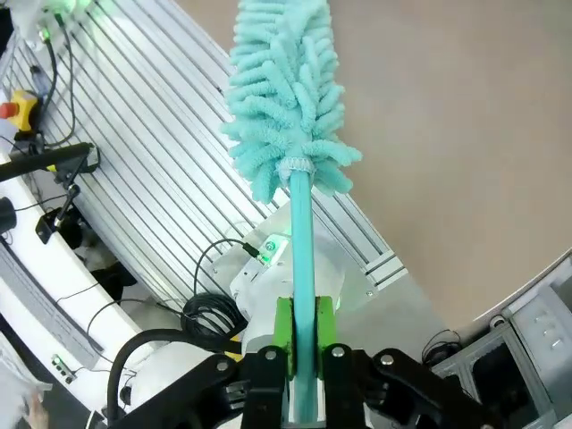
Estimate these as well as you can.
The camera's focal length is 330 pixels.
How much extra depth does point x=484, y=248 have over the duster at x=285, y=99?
20 centimetres.
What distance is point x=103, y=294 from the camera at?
60 centimetres.
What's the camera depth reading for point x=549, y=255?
33 centimetres.
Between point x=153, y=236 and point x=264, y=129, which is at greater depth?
Point x=153, y=236.
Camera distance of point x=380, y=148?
35 centimetres.
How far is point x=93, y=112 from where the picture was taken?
58 centimetres.
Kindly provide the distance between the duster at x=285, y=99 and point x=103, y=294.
62 centimetres.
